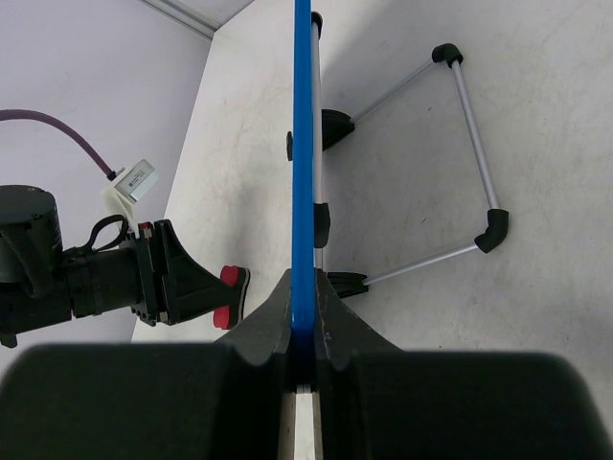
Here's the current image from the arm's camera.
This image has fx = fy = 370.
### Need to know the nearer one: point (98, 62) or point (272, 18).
point (272, 18)

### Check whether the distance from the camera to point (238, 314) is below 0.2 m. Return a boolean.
false

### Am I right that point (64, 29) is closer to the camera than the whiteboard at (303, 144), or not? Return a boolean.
false

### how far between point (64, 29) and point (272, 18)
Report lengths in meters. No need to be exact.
~0.40 m

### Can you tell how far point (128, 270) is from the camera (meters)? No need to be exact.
~0.33 m

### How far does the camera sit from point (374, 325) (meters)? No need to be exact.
~0.27 m

